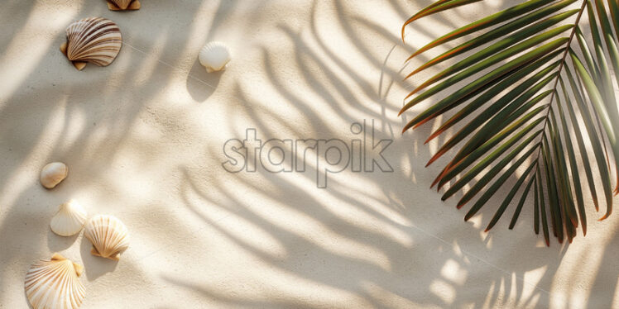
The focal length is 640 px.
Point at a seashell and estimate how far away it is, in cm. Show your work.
Location: (92, 42)
Endpoints: (60, 49), (121, 35)
Span in the image = √((121 - 60)² + (49 - 35)²) = 63 px
Actual span ≈ 5.9 cm
Depth = focal length × actual span / span in the image = 640 × 5.9 / 63 = 59.9 cm
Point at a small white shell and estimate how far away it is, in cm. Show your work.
Location: (107, 236)
Endpoints: (91, 218), (122, 252)
Span in the image = √((122 - 91)² + (252 - 218)²) = 46 px
Actual span ≈ 4.2 cm
Depth = focal length × actual span / span in the image = 640 × 4.2 / 46 = 58.4 cm
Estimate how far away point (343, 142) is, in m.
0.639
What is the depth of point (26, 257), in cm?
59.8
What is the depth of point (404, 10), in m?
0.657
